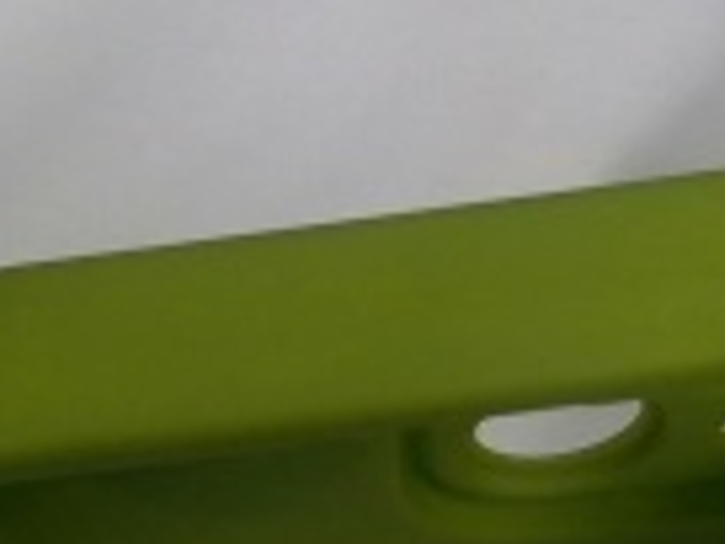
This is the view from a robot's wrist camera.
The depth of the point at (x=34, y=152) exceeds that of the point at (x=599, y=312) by 0.225 m.
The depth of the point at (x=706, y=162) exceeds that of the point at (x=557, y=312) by 0.266 m.
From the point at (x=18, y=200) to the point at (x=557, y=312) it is 0.239 m.
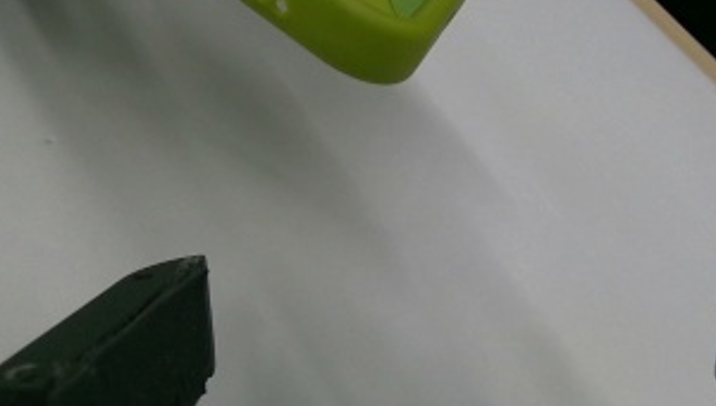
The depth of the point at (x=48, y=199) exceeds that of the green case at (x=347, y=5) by 0.045 m.
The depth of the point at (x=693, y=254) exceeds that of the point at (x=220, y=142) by 0.041 m.
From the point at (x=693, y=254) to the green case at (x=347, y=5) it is 0.203 m.
